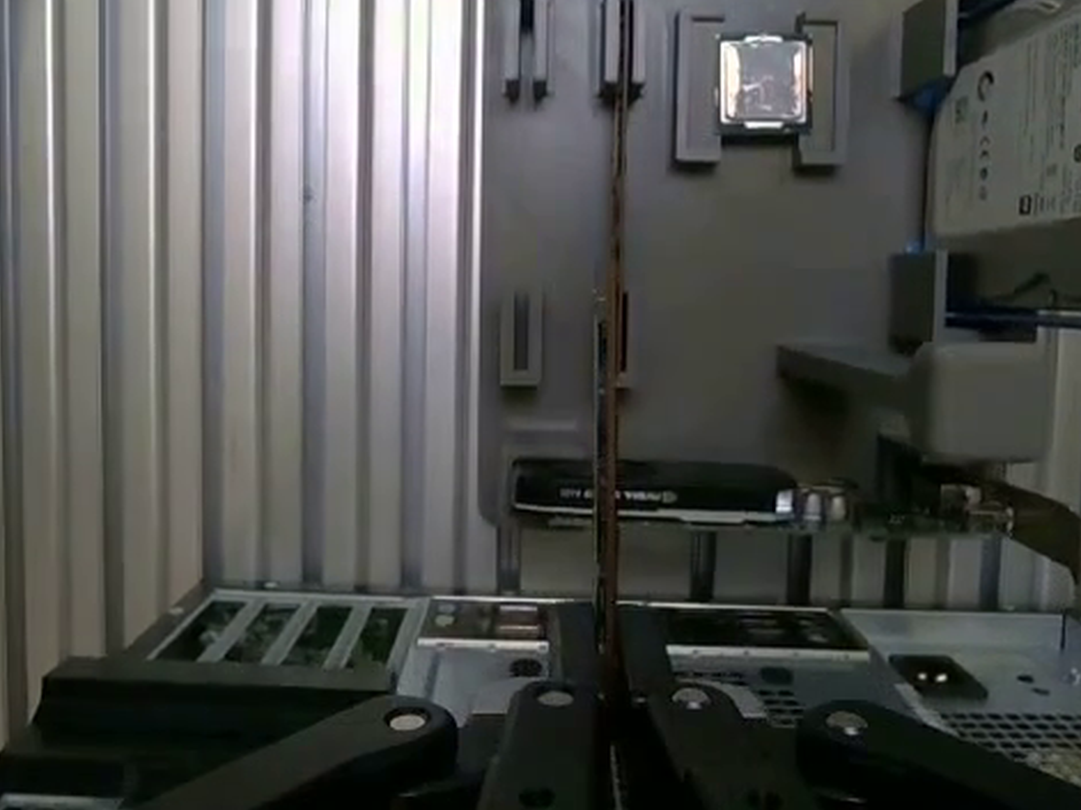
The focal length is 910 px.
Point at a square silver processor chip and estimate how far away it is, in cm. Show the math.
Position in the image: (763, 72)
Edges: (763, 35), (763, 131)
Size in the image = 131 - 35 = 96 px
Actual size ≈ 3.5 cm
Distance from the camera = focal length · actual size / size in the image = 910 · 3.5 / 96 = 33.2 cm
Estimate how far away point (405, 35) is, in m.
0.346
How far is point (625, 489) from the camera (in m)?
0.282
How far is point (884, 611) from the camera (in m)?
0.360
